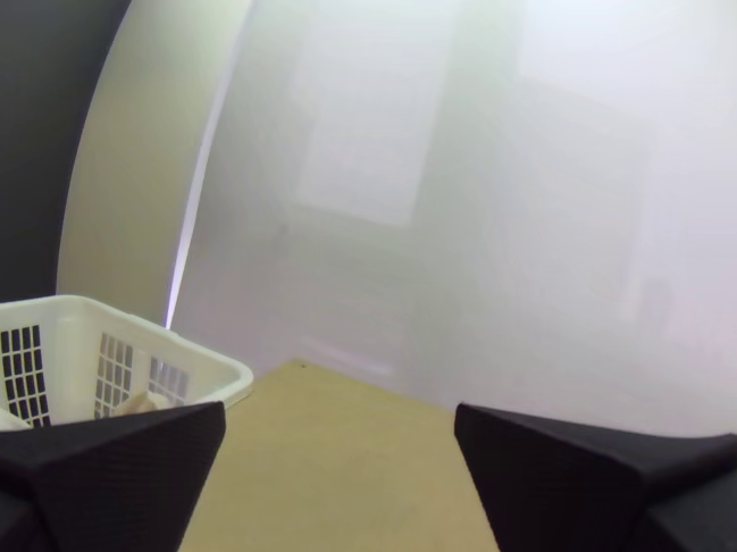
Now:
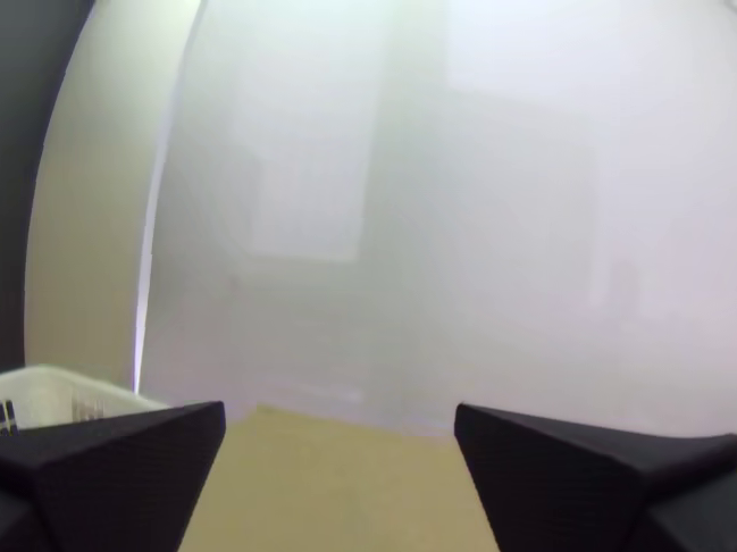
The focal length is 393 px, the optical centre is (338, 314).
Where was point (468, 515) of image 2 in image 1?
hidden
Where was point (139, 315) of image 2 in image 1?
[178, 252]
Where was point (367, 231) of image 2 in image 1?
[421, 198]
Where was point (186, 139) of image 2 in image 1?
[249, 84]
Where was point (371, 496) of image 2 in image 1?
[394, 460]
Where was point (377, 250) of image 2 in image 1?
[429, 218]
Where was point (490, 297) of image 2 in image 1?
[534, 282]
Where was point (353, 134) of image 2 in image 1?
[419, 101]
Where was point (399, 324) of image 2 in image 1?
[440, 295]
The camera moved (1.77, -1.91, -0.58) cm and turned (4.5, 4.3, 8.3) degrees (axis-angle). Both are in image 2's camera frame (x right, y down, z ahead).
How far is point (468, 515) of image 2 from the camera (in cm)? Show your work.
Match in image 1: hidden, so can't triangulate
Estimated depth ≈ 35.2 cm
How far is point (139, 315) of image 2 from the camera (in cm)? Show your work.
Match in image 1: (178, 252)
Lens distortion: too large to triangulate
Estimated depth ≈ 81.0 cm
